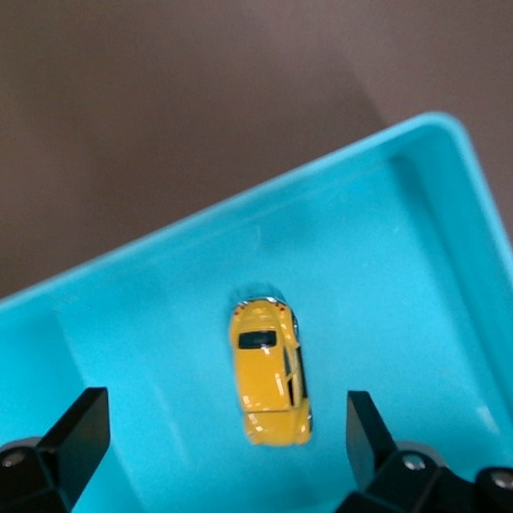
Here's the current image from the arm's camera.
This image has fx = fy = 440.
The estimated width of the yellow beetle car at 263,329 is 5 centimetres.
